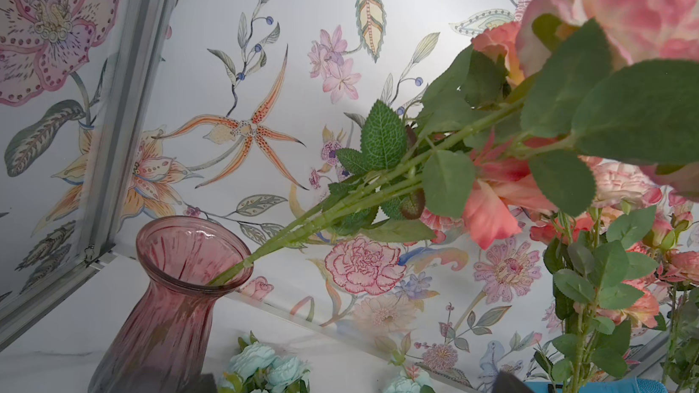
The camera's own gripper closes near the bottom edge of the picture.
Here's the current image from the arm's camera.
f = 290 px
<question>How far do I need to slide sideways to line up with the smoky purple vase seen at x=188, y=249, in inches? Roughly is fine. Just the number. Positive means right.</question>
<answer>-7</answer>
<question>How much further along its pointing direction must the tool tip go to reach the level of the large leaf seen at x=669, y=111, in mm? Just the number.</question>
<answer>46</answer>
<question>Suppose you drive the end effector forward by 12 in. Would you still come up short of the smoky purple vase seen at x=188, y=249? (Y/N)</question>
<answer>N</answer>
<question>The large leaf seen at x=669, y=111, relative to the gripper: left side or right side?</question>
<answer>right</answer>
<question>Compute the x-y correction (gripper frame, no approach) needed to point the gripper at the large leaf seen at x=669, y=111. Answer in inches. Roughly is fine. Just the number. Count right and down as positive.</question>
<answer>[4, -3]</answer>
